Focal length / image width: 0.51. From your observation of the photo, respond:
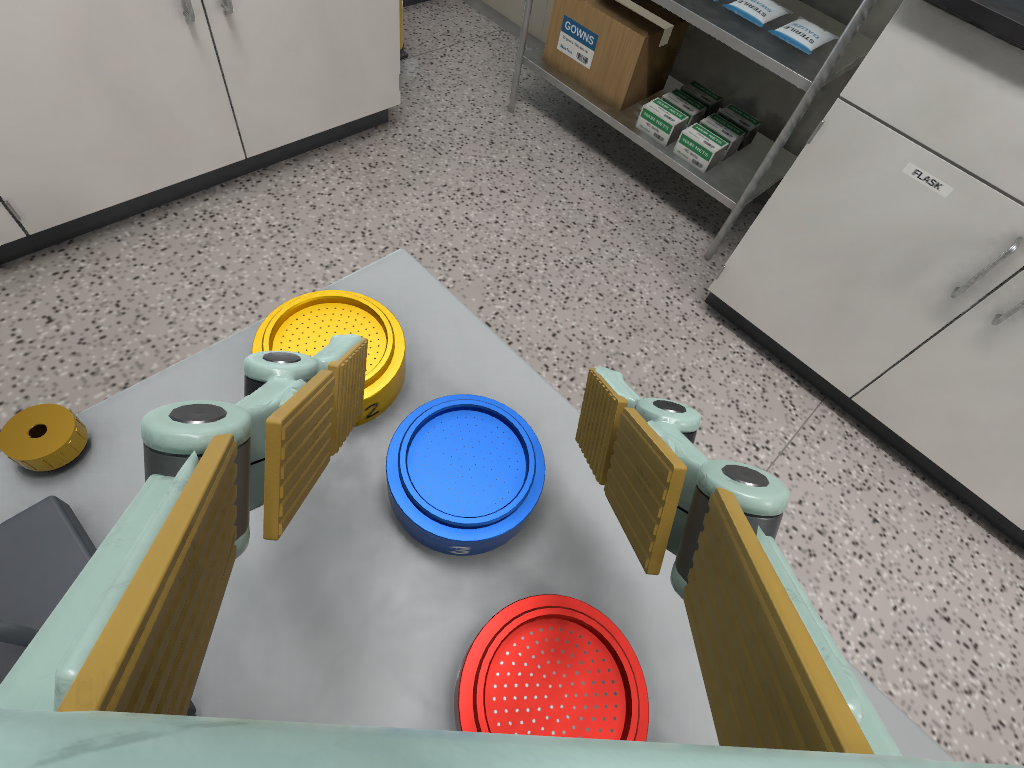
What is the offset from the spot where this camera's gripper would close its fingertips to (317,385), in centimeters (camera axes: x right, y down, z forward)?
(-4.1, -0.9, -4.9)

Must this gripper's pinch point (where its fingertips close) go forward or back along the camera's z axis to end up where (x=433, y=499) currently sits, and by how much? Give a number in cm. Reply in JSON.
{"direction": "forward", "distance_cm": 4.6}

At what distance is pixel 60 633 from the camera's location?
7.0 cm

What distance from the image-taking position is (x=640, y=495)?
6.02 inches

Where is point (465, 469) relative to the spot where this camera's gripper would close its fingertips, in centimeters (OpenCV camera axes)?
(-0.9, 3.1, 5.6)

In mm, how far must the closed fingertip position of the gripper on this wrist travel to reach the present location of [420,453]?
69

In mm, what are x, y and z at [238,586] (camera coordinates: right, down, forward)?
(-118, 88, 235)

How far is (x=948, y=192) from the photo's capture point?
3.251 feet

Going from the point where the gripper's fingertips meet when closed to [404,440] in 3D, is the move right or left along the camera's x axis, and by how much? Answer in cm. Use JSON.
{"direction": "left", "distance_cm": 3.7}

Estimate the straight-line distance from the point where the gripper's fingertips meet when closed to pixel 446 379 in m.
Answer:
0.112

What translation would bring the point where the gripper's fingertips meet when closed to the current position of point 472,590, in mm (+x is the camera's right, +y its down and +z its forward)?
(-5, 86, 50)

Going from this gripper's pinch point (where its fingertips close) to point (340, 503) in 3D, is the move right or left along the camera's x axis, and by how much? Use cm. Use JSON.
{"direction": "left", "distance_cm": 6.9}

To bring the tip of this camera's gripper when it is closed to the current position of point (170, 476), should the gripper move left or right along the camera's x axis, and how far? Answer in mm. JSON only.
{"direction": "left", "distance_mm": 56}

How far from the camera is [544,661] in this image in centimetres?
21.7

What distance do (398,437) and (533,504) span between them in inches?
2.81

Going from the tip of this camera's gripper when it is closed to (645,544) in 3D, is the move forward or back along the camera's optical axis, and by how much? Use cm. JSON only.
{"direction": "back", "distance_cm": 5.6}

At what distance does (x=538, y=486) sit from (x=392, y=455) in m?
0.070

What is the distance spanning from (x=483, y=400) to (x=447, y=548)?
75mm

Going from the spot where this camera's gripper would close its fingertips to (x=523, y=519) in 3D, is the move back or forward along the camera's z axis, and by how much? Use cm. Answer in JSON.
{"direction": "forward", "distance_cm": 4.8}

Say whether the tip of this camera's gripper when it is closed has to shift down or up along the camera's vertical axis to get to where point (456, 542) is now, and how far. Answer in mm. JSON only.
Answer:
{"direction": "down", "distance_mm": 61}
